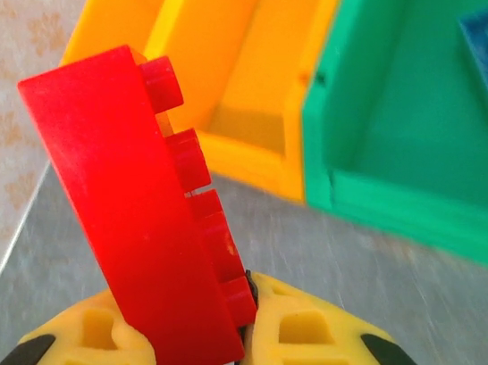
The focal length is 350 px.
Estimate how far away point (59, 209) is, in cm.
39.7
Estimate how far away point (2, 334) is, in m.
0.398
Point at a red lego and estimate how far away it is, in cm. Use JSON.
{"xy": [159, 236], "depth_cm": 6.3}
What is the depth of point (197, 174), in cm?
6.6
